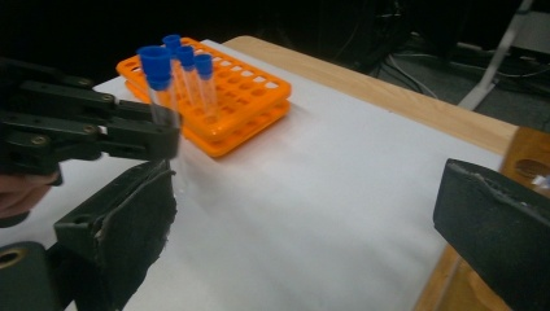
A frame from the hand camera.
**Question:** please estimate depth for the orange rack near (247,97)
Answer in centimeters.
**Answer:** I'd estimate 32.0 centimeters.

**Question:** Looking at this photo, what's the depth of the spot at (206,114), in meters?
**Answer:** About 0.283 meters.

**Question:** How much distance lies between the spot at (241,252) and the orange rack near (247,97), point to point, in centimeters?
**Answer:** Close to 16.9 centimeters.

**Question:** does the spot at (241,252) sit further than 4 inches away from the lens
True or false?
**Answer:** true

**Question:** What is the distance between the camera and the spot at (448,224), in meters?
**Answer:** Looks like 0.082 meters.

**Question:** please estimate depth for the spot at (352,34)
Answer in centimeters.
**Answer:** It's roughly 141.3 centimeters from the lens.

